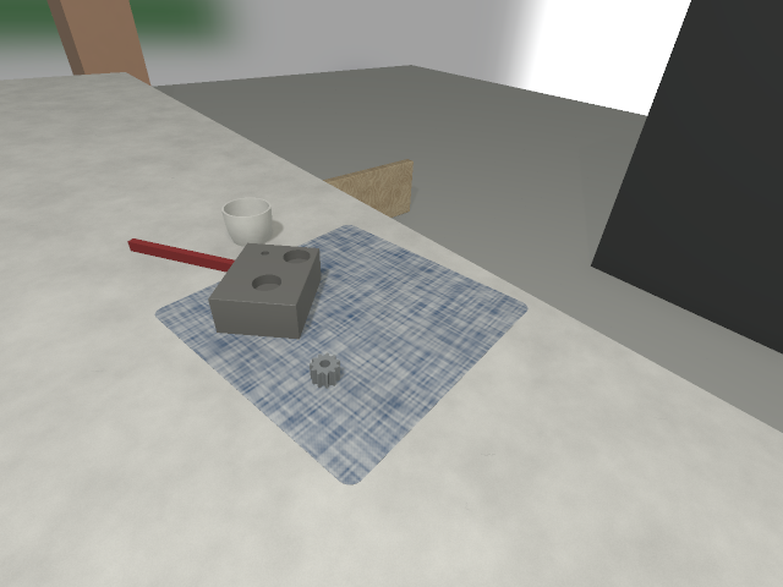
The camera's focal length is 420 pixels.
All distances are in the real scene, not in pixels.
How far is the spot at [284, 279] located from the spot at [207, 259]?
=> 12.9 centimetres
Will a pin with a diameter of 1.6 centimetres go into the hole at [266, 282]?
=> Yes
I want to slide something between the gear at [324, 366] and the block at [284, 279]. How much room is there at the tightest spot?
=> 4.2 centimetres
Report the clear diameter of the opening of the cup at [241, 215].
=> 5.2 centimetres
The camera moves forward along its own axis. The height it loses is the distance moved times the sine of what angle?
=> 36 degrees
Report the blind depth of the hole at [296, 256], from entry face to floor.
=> 1.1 centimetres
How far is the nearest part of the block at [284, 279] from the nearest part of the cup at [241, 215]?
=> 5.6 centimetres
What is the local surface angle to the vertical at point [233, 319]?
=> 0 degrees
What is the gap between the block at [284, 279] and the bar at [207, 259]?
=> 1.7 centimetres
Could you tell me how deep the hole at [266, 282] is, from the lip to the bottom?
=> 1.0 centimetres
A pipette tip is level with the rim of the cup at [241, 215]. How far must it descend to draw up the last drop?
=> 3.8 centimetres
